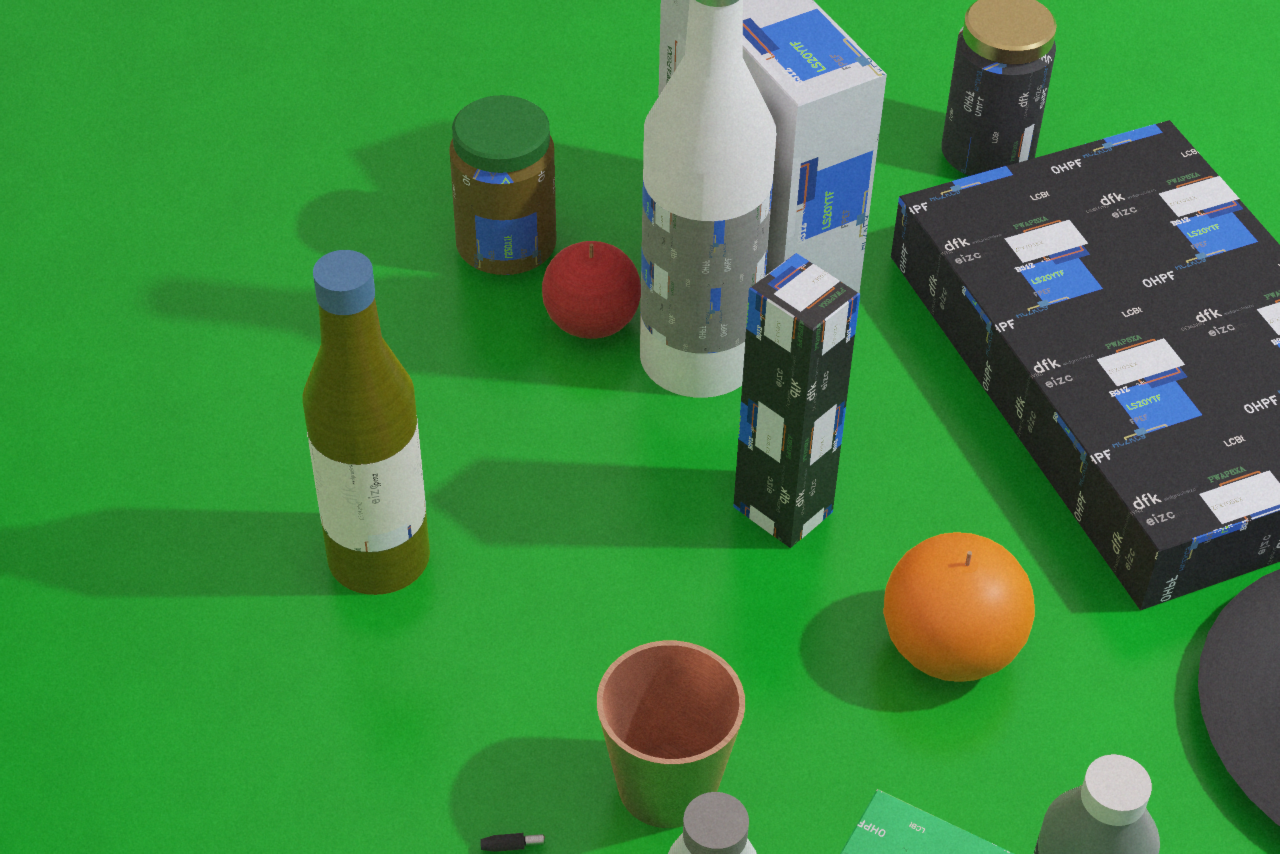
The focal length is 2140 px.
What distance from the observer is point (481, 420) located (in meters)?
1.327

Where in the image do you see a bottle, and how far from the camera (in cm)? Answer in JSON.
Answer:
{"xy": [363, 437], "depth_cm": 113.4}

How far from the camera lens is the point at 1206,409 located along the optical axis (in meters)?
1.265

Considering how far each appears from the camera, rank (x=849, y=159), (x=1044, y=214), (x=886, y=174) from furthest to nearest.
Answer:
1. (x=886, y=174)
2. (x=1044, y=214)
3. (x=849, y=159)

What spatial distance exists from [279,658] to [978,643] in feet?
1.275

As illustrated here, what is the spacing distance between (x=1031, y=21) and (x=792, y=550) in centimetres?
40.6

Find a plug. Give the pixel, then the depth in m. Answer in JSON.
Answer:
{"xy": [510, 842], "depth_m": 1.120}

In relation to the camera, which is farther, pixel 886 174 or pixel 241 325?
pixel 886 174

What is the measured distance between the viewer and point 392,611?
1.228 meters

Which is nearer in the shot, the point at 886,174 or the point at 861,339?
the point at 861,339

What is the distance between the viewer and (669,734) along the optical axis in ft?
3.809

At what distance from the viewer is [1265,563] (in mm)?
1254

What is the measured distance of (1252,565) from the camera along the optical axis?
1249mm

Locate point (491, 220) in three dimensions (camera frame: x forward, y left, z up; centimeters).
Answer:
(136.9, 9.5, 13.2)

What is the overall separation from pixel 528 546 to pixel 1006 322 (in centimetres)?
32.3

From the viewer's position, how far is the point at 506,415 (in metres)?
1.330

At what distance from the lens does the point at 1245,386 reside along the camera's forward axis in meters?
1.277

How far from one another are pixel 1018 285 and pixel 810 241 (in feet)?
0.444

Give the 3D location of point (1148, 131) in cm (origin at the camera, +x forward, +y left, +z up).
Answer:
(143.1, -33.9, 19.7)
